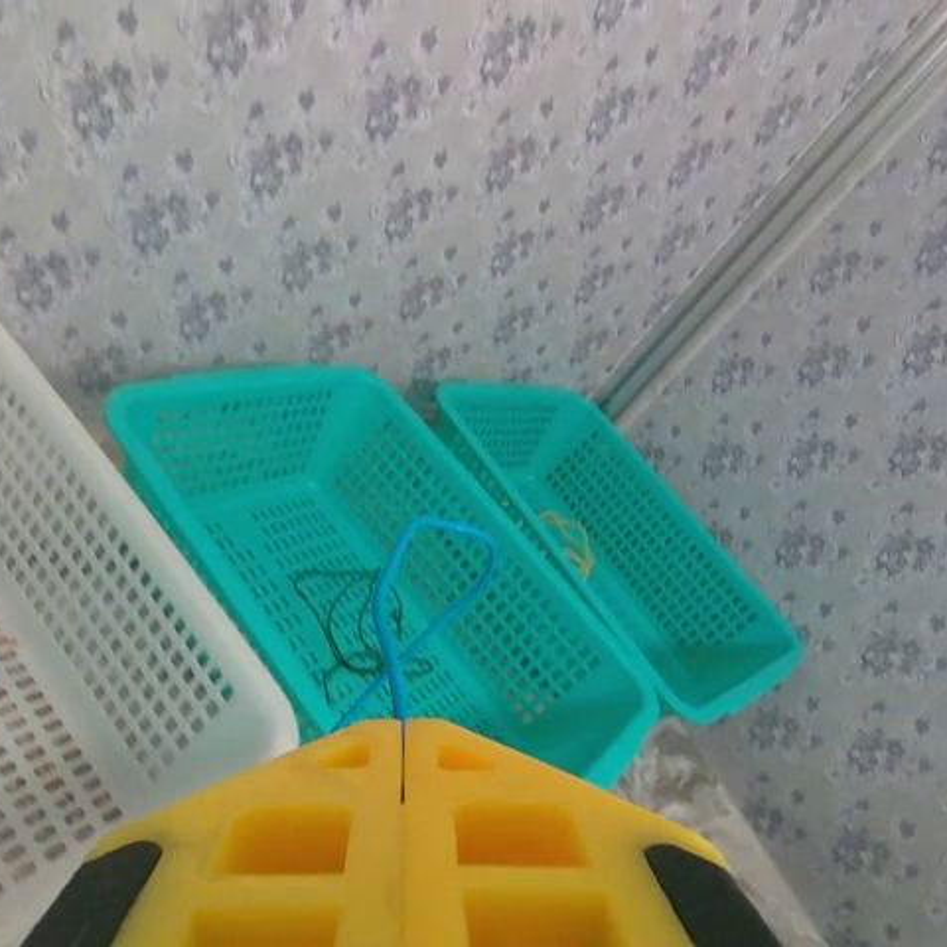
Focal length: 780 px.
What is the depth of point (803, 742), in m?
0.70
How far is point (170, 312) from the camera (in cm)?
56.9
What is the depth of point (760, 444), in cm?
75.7
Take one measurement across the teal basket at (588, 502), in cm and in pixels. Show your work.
Actual size: about 35.3 cm
Edge pixels: (493, 383), (754, 700)
Size in the image = sqrt((754 - 493)^2 + (700 - 383)^2) = 411 px
